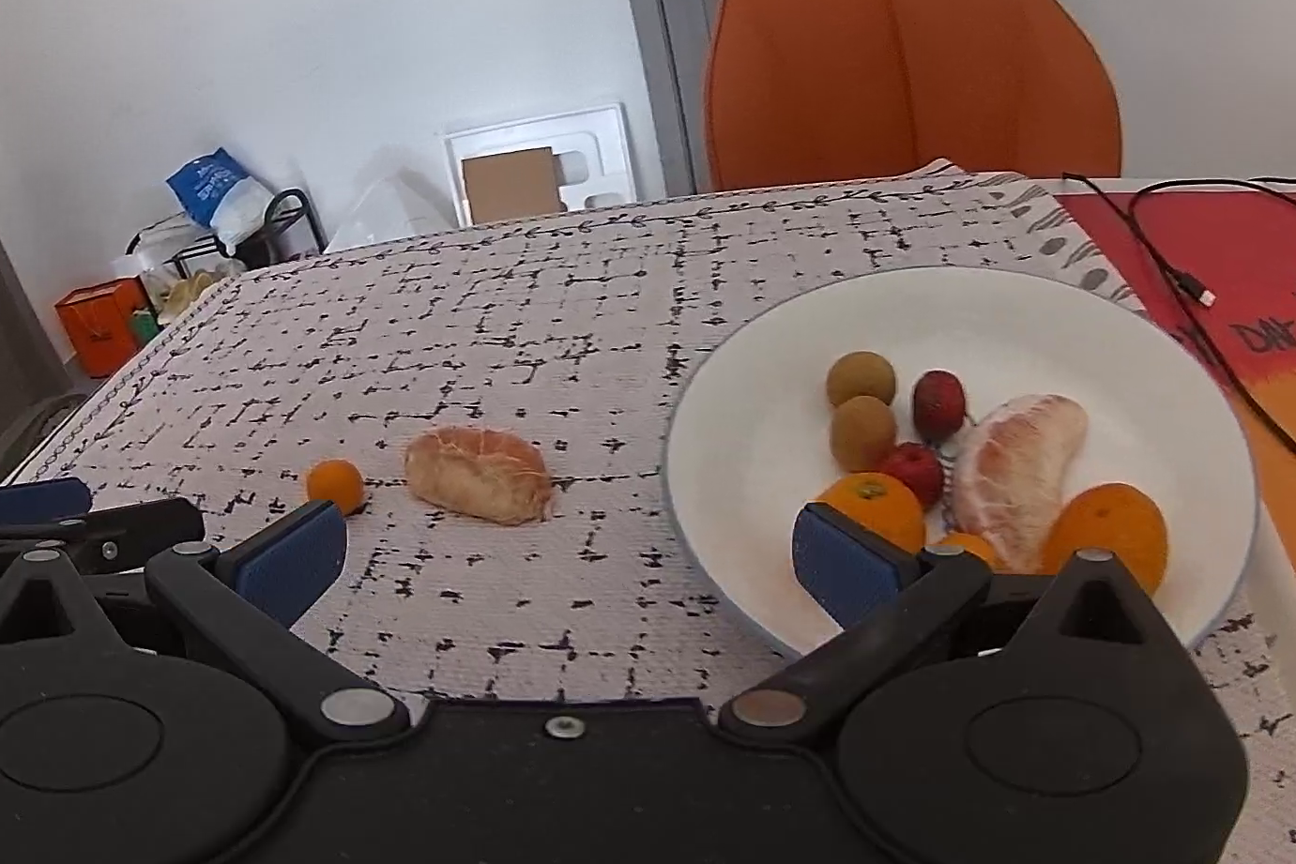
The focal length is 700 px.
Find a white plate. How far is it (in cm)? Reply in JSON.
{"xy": [743, 564], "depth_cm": 18.9}
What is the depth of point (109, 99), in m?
1.822
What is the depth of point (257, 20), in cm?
165.2
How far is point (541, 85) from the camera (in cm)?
164.6
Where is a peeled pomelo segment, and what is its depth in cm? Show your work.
Location: (478, 475)
Opposite edges: (468, 516), (490, 429)
Span in the image = √((490 - 468)² + (516 - 429)²) = 90 px
Physical span ≈ 3.6 cm
Distance = focal length · physical span / span in the image = 700 · 3.6 / 90 = 28.0 cm
